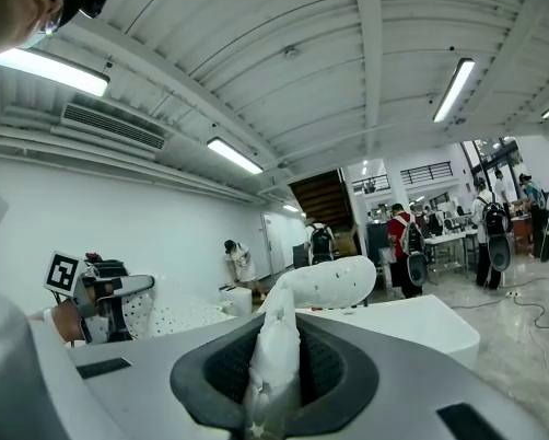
Measured from the camera, the closer of the spot at <310, 196> and the spot at <149, 234> is the spot at <149, 234>.
Of the spot at <245, 215> and the spot at <219, 97>, the one sitting further away is the spot at <245, 215>.
Relative to the camera, the spot at <243, 177> sits at a depth of 3.68 m.
The distance from the camera to the spot at <183, 162> is 2.60 m.
